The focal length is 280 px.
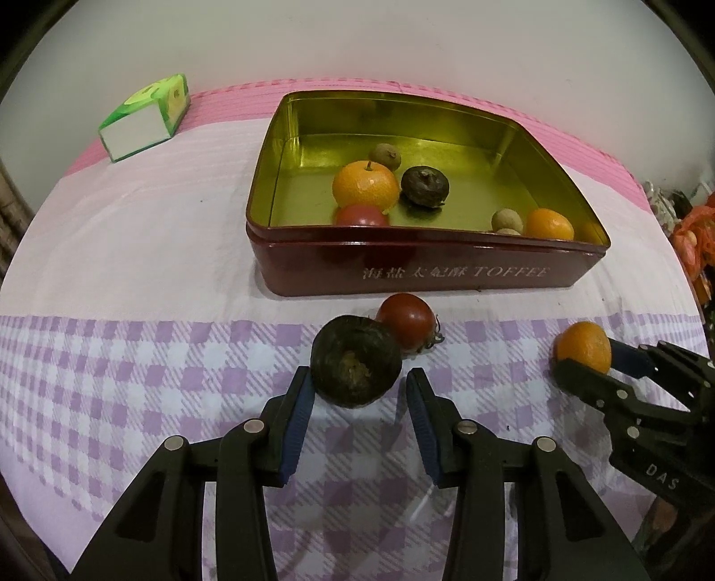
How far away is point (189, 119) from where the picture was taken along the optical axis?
0.26 m

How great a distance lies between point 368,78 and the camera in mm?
328

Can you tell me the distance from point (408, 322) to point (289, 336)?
0.195ft

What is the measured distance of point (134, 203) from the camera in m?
0.18

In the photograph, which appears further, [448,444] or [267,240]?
[267,240]

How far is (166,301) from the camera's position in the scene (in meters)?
0.14

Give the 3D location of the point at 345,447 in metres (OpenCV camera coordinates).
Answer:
(-0.005, 0.066, 0.113)

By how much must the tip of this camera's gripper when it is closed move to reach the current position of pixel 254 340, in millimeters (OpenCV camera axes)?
(-52, -15, 1)

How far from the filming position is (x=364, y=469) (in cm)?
10.8

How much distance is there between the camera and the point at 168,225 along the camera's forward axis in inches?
6.52

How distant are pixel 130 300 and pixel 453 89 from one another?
20.08 inches

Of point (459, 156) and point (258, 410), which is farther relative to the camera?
point (459, 156)

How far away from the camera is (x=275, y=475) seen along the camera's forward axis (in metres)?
0.06

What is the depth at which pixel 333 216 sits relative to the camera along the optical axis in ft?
0.58

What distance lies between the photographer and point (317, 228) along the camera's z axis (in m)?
0.11

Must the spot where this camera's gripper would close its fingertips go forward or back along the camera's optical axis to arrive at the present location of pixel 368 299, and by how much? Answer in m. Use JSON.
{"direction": "forward", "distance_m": 0.019}

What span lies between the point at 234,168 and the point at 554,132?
0.54m

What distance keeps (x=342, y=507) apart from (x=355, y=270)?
11.2cm

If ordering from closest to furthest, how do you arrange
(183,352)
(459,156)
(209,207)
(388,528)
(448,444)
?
(448,444)
(388,528)
(183,352)
(209,207)
(459,156)

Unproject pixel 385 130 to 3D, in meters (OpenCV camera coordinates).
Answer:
(0.028, -0.167, 0.230)

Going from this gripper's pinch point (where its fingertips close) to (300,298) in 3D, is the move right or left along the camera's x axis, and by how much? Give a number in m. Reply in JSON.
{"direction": "left", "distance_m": 0.031}

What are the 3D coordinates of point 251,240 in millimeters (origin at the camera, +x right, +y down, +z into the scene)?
(-46, -26, 111)

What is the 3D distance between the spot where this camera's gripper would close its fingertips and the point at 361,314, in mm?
32

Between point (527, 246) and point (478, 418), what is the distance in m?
0.09

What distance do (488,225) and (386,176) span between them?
0.09m

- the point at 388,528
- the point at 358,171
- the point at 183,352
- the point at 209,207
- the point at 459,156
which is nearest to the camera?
the point at 388,528

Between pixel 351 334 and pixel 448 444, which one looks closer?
pixel 448 444
